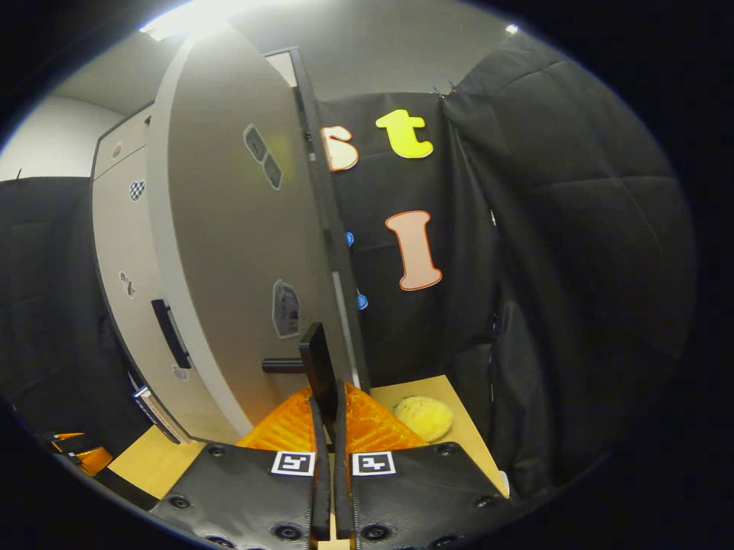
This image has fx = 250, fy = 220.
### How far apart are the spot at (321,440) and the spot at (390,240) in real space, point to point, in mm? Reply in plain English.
About 832 mm, straight-line.

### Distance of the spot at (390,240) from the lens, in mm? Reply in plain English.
Approximately 873 mm.

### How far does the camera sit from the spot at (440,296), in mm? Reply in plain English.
Roughly 931 mm from the viewpoint.

